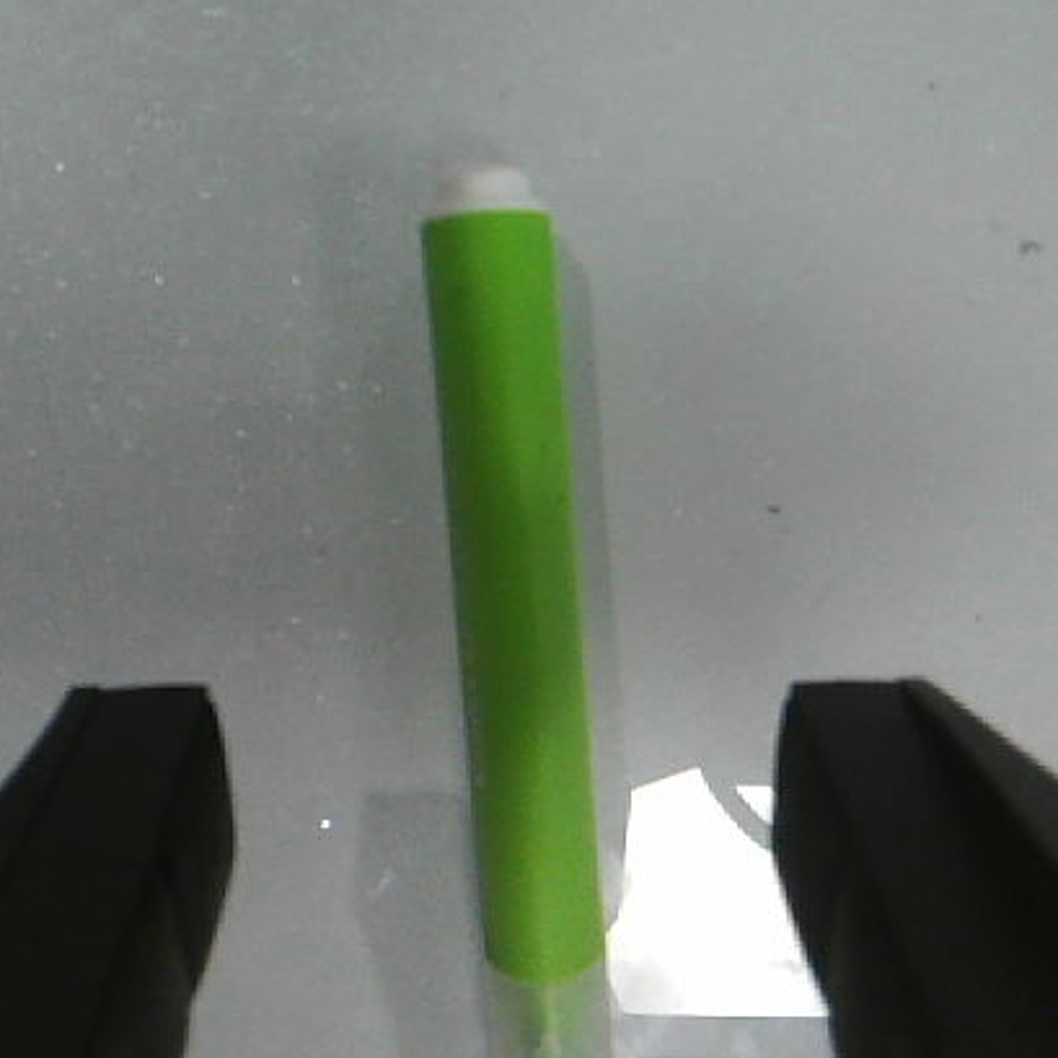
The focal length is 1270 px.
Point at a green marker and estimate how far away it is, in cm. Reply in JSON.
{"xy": [487, 236], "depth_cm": 14.7}
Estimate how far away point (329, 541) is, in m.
0.17
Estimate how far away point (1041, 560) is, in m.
0.16
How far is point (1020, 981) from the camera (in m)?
0.08
